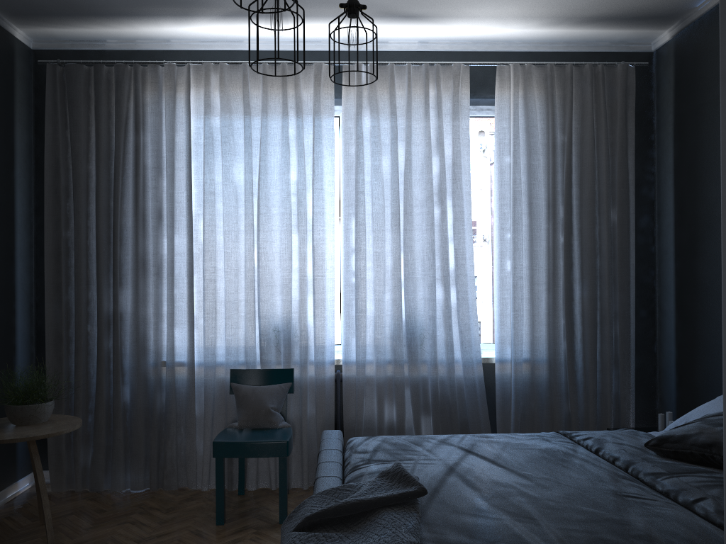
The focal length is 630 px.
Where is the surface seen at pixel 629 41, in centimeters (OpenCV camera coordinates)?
(185, -167, 435)

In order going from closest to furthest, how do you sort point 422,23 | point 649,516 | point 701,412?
point 649,516
point 701,412
point 422,23

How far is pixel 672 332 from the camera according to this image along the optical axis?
420 centimetres

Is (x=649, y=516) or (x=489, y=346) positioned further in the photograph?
(x=489, y=346)

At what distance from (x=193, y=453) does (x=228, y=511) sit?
1.78 ft

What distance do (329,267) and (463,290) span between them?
88 centimetres

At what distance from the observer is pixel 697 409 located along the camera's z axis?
310 cm

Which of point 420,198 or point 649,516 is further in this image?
point 420,198

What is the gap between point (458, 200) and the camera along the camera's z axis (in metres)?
4.09

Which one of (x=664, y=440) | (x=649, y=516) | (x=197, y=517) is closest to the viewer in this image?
(x=649, y=516)

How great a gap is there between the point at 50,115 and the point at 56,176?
0.39 meters

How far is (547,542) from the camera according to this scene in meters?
1.76

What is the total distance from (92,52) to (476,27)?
2596 millimetres

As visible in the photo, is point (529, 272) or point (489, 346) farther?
point (489, 346)

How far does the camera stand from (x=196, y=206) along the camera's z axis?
4.08 meters

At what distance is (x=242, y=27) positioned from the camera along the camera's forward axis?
13.4 feet

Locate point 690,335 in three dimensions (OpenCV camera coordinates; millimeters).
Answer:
(2075, 338, 3979)

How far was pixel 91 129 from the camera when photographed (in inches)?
162

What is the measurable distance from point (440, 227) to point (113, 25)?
2.47 m

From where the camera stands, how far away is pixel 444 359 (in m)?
4.09

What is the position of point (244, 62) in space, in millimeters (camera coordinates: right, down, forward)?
(-772, -1428, 4088)

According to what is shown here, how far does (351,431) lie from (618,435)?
176 cm

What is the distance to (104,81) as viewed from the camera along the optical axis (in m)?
4.08
